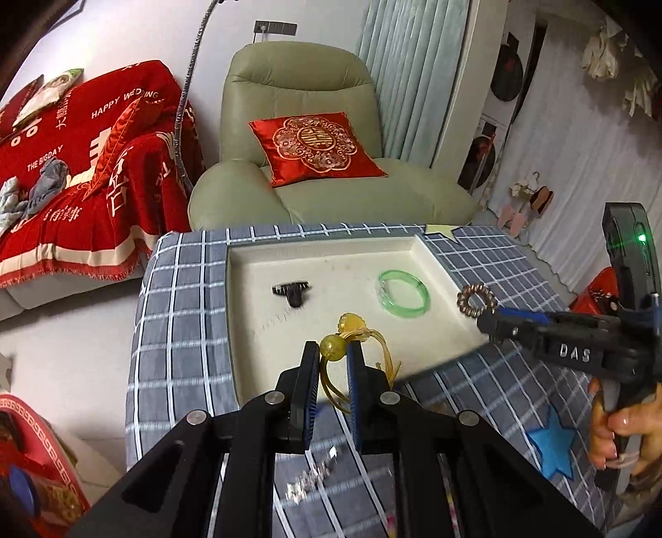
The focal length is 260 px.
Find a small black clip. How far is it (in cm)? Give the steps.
Position in the image: (290, 290)
Opposite edges: (290, 282), (293, 307)
Span in pixels = √((293 − 290)² + (307 − 282)²) = 25 px
Actual span ≈ 2.9 cm
Depth = focal length × actual span ÷ span in pixels = 260 × 2.9 ÷ 25 = 30.2 cm
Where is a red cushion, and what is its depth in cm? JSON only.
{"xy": [313, 146], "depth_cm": 78.9}
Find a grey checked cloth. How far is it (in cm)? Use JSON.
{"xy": [180, 351], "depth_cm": 22.1}
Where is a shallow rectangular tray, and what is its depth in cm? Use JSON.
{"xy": [269, 333], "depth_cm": 25.9}
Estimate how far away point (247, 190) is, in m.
0.612
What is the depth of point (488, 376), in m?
0.258
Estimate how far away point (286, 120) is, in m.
0.819
